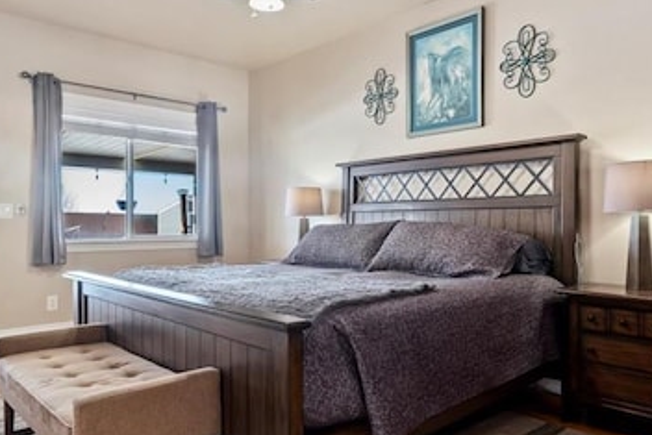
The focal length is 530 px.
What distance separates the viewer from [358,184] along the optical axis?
4.43 metres

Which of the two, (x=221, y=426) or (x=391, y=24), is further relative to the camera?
(x=391, y=24)

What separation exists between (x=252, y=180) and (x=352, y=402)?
4175mm

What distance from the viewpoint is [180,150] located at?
211 inches

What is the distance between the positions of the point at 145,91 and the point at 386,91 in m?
2.30

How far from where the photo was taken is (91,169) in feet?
15.9

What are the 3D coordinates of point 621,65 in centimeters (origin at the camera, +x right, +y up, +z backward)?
(168, 86, -297)

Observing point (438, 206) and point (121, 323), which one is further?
point (438, 206)

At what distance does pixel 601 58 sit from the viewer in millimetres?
3051

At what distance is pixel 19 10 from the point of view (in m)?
4.16

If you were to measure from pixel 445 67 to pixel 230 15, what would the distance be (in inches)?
69.7

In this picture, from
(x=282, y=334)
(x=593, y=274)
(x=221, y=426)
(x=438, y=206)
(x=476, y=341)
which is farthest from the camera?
(x=438, y=206)

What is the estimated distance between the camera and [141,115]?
5.01 m

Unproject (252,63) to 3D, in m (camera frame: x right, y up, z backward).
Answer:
(-0.76, 1.60, -5.50)

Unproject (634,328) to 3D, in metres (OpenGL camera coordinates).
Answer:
(1.45, -0.52, -2.47)

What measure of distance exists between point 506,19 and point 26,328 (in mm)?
4338

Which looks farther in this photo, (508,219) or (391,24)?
(391,24)

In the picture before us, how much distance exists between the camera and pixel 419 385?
1.99 metres

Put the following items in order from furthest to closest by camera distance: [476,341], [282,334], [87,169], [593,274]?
1. [87,169]
2. [593,274]
3. [476,341]
4. [282,334]

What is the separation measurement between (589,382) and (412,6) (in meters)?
2.88

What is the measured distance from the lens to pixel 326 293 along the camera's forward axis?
81.8 inches

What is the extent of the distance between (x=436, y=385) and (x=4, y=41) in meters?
4.23

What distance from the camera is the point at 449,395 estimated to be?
2.13m
